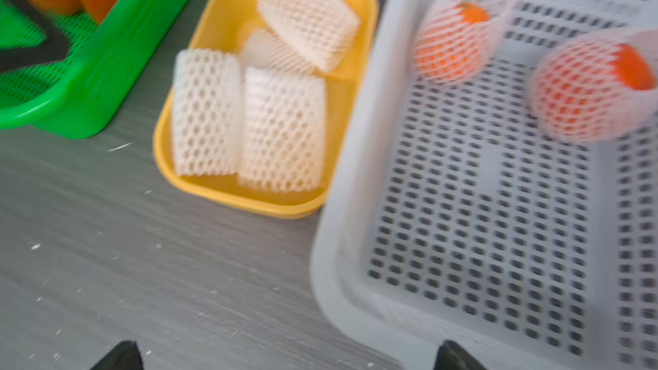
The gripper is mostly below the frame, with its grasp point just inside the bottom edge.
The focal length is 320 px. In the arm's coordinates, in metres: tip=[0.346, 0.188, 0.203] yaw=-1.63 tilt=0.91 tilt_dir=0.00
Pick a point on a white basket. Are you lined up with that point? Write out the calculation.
White basket: at (350, 180)
Where the gripper would land if lowered vertically: (311, 343)
Error right in the picture ≈ 0.029 m
Error up in the picture ≈ 0.088 m
Picture right, in the arm's axes = (cos(yaw), sin(yaw)) = (cos(-1.63), sin(-1.63)) = (-0.059, -0.998)
Picture up, in the arm's axes = (-sin(yaw), cos(yaw)) = (0.998, -0.059)
Move = error right × picture right + error up × picture up = 0.029 × (-0.059, -0.998) + 0.088 × (0.998, -0.059) = (0.086, -0.034) m
Goal = tip + move = (0.346, 0.188) + (0.086, -0.034) = (0.432, 0.154) m
Length of the move = √(0.086² + (-0.034)²) = 0.092 m
Lined up (within 0.02 m)? 0.092 ≥ 0.02, so no
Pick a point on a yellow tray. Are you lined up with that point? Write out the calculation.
Yellow tray: at (227, 9)
Where the gripper would land if lowered vertically: (311, 343)
Error right in the picture ≈ -0.082 m
Error up in the picture ≈ 0.296 m
Picture right, in the arm's axes = (cos(yaw), sin(yaw)) = (cos(-1.63), sin(-1.63)) = (-0.059, -0.998)
Picture up, in the arm's axes = (-sin(yaw), cos(yaw)) = (0.998, -0.059)
Move = error right × picture right + error up × picture up = -0.082 × (-0.059, -0.998) + 0.296 × (0.998, -0.059) = (0.300, 0.064) m
Goal = tip + move = (0.346, 0.188) + (0.300, 0.064) = (0.646, 0.252) m
Length of the move = √(0.300² + 0.064²) = 0.307 m
Lined up (within 0.02 m)? 0.307 ≥ 0.02, so no
